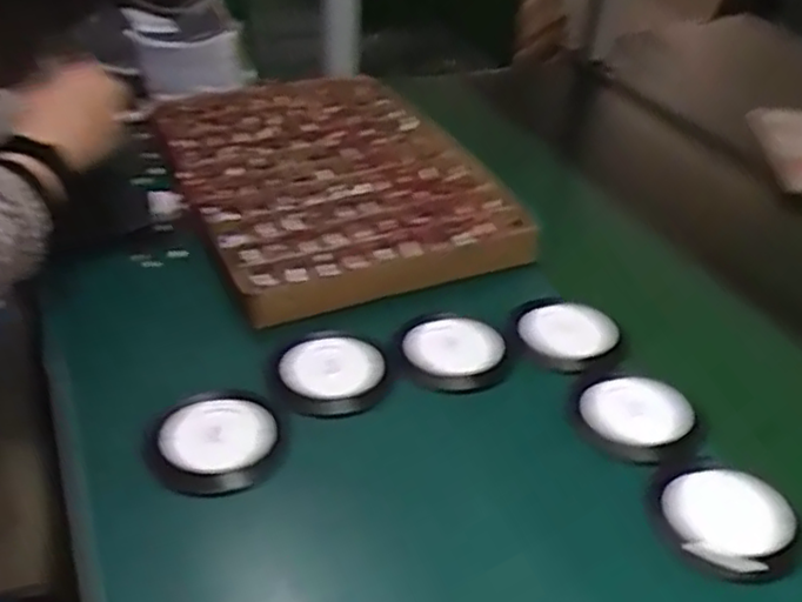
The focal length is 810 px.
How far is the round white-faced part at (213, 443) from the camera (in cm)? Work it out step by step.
Endpoints: (145, 443), (281, 443)
Actual size: about 9.8 cm
Size in pixels = 281 - 145 = 136 px
Depth = focal length * actual size / size in pixels = 810 * 9.8 / 136 = 58.4 cm
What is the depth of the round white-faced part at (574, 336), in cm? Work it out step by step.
Endpoints: (516, 326), (619, 342)
Actual size: about 9.1 cm
Size in pixels = sqrt((619 - 516)^2 + (342 - 326)^2) = 104 px
Depth = focal length * actual size / size in pixels = 810 * 9.1 / 104 = 70.9 cm
